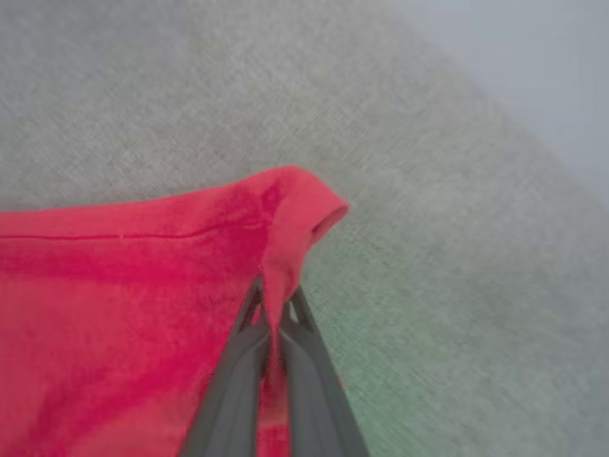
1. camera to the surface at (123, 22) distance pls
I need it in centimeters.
Looks like 16.6 centimetres.
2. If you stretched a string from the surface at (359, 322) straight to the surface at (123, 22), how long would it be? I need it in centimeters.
About 21.2 centimetres apart.
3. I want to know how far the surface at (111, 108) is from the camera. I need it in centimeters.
About 15.6 centimetres.
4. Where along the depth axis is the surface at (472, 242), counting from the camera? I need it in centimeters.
18.0 centimetres.
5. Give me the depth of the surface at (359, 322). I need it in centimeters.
Roughly 16.0 centimetres from the viewpoint.
